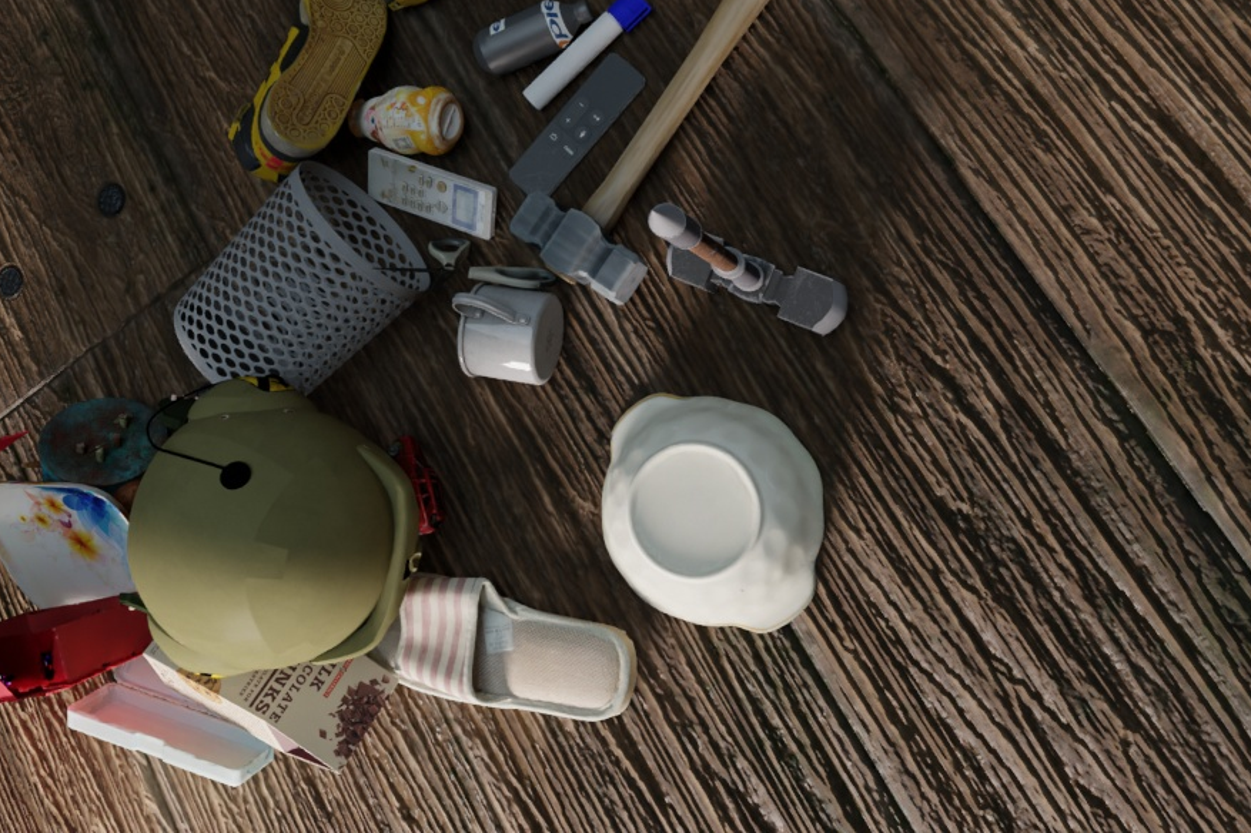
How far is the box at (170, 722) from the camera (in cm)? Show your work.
Edge pixels: (91, 692), (274, 758)
Actual span across the view ~ 18.3 cm
Span in the image = sqrt((274 - 91)**2 + (758 - 692)**2) = 195 px
Focal length ~ 1310 px
Depth = focal length * actual span / span in the image = 1310 * 18.3 / 195 = 122.9 cm
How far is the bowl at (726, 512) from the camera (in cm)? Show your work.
Edge pixels: (713, 396), (713, 627)
Actual span across the view ~ 18.8 cm
Span in the image = 627 - 396 = 231 px
Depth = focal length * actual span / span in the image = 1310 * 18.8 / 231 = 106.6 cm
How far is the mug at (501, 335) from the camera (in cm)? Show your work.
Edge pixels: (456, 334), (564, 334)
Actual span across the view ~ 9.2 cm
Span in the image = 564 - 456 = 108 px
Depth = focal length * actual span / span in the image = 1310 * 9.2 / 108 = 111.6 cm
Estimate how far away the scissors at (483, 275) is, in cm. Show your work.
Edge pixels: (377, 268), (557, 281)
Actual span across the view ~ 15.5 cm
Span in the image = sqrt((557 - 377)**2 + (281 - 268)**2) = 180 px
Depth = focal length * actual span / span in the image = 1310 * 15.5 / 180 = 112.8 cm
